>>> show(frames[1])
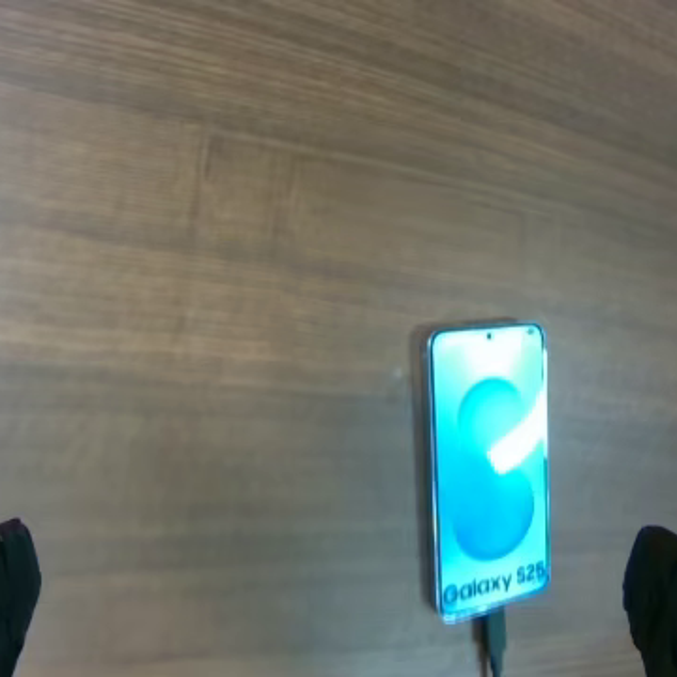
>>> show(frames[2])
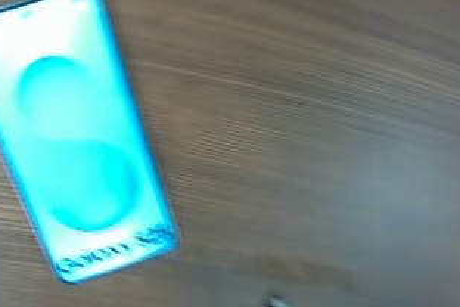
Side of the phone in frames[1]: right.
